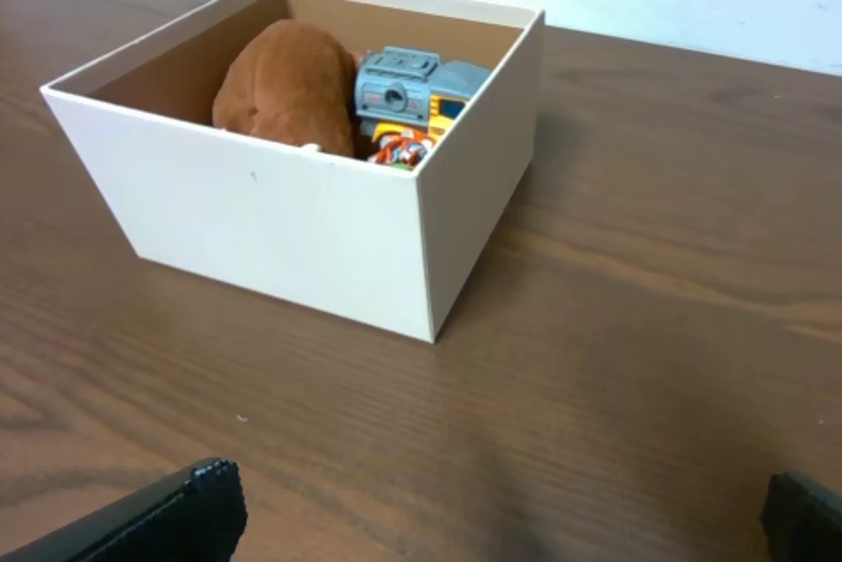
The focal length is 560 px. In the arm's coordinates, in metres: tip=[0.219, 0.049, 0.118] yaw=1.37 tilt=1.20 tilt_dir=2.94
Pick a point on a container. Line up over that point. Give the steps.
Container: at (281, 213)
Where the gripper would land: below the picture
Gap right in the picture ≈ -0.097 m
Gap up in the picture ≈ 0.159 m
Picture right, in the arm's axes = (cos(yaw), sin(yaw)) = (cos(1.37), sin(1.37)) = (0.199, 0.980)
Picture up, in the arm's axes = (-sin(yaw), cos(yaw)) = (-0.980, 0.199)
Move = gap right × picture right + gap up × picture up = -0.097 × (0.199, 0.980) + 0.159 × (-0.980, 0.199) = (-0.175, -0.063) m
New position = tip + move = (0.219, 0.049) + (-0.175, -0.063) = (0.044, -0.014) m
Distance to move = √((-0.175)² + (-0.063)²) = 0.186 m
Lined up already (within 0.02 m)? 0.186 ≥ 0.02, so no
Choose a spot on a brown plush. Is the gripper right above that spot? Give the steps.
Brown plush: at (281, 81)
Where the gripper would land: below the picture
Gap right in the picture ≈ -0.124 m
Gap up in the picture ≈ 0.267 m
Picture right, in the arm's axes = (cos(yaw), sin(yaw)) = (cos(1.37), sin(1.37)) = (0.199, 0.980)
Picture up, in the arm's axes = (-sin(yaw), cos(yaw)) = (-0.980, 0.199)
Move = gap right × picture right + gap up × picture up = -0.124 × (0.199, 0.980) + 0.267 × (-0.980, 0.199) = (-0.286, -0.068) m
New position = tip + move = (0.219, 0.049) + (-0.286, -0.068) = (-0.067, -0.019) m
Distance to move = √((-0.286)² + (-0.068)²) = 0.294 m
Lined up (within 0.02 m)? 0.294 ≥ 0.02, so no
